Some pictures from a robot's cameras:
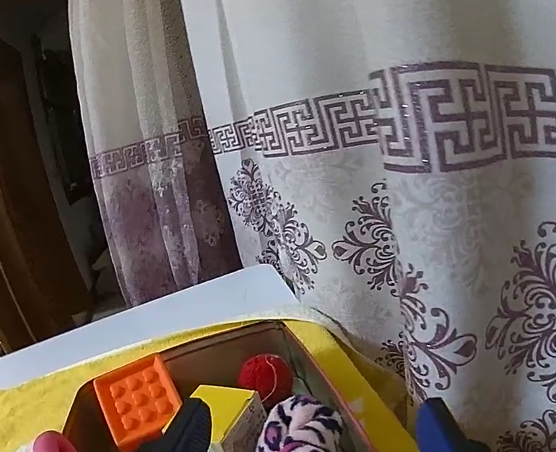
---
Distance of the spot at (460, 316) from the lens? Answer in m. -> Approx. 0.175m
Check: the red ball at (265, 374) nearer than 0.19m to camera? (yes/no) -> No
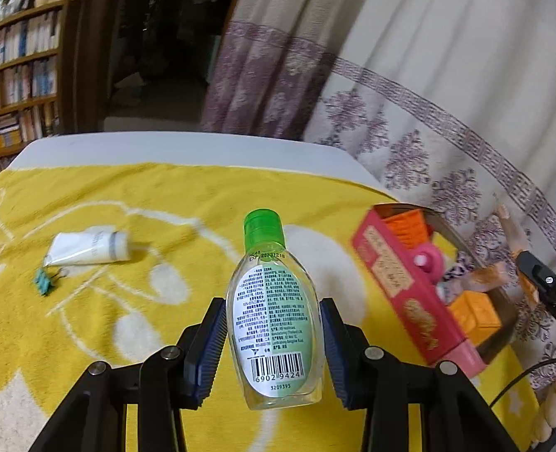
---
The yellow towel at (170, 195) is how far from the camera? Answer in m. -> Approx. 0.307m
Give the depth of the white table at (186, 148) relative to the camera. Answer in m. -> Approx. 0.427m
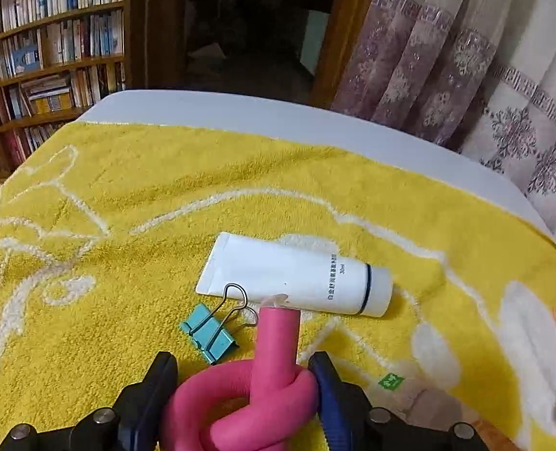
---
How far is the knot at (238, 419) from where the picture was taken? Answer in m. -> Approx. 0.078m
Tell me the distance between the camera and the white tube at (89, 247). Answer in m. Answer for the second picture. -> Approx. 0.188m
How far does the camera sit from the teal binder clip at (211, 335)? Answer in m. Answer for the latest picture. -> Approx. 0.122m
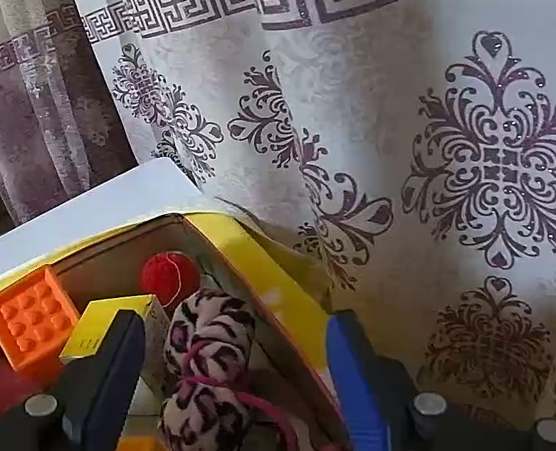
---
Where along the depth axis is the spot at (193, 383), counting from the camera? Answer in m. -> Approx. 0.180m
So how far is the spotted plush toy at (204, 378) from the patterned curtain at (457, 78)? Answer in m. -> Approx. 0.190m
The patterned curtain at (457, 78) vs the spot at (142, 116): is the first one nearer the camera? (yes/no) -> Yes
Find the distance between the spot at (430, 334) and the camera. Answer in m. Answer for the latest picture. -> Approx. 0.301m
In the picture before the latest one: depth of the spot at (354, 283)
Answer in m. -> Approx. 0.143m
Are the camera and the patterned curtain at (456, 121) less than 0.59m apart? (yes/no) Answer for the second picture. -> Yes
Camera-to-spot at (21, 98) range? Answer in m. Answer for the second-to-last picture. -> Approx. 0.951m
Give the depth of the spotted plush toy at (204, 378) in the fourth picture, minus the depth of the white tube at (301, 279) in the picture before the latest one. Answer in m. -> 0.035m
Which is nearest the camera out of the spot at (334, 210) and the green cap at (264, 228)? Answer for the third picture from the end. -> The green cap at (264, 228)
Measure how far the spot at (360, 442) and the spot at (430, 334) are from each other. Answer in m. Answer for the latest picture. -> Approx. 0.237m
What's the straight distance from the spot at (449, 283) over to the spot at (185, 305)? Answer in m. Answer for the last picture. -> Approx. 0.178m
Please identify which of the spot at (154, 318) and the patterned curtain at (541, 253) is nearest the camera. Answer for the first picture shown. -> The patterned curtain at (541, 253)
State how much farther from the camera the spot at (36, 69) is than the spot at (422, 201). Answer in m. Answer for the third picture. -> Approx. 0.607m
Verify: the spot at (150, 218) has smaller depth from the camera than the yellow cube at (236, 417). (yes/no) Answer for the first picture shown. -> No
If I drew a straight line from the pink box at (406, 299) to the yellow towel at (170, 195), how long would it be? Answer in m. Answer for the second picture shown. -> Approx. 0.312m
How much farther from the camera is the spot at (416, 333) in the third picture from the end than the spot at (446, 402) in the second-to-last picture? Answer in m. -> 0.125m
